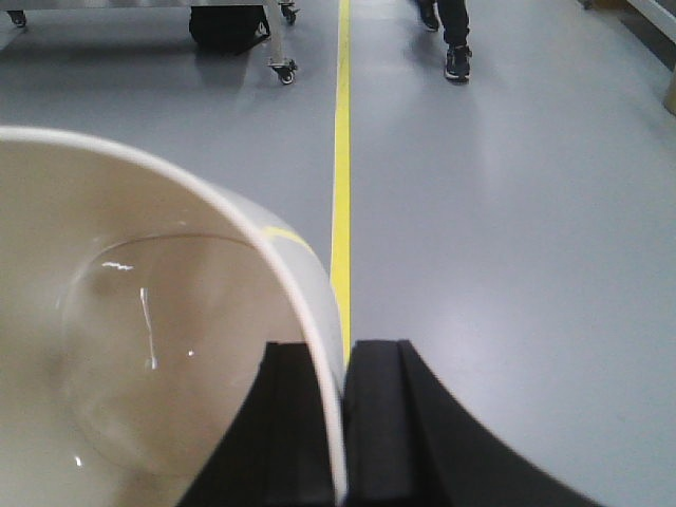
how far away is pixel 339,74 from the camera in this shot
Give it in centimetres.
230.3 cm
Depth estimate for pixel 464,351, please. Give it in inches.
49.6 in
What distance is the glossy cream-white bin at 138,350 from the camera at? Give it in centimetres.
19.3 cm
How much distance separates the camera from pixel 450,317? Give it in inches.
52.5 in
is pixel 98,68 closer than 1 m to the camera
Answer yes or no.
no
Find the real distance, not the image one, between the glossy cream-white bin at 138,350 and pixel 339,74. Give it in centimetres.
224.1 cm
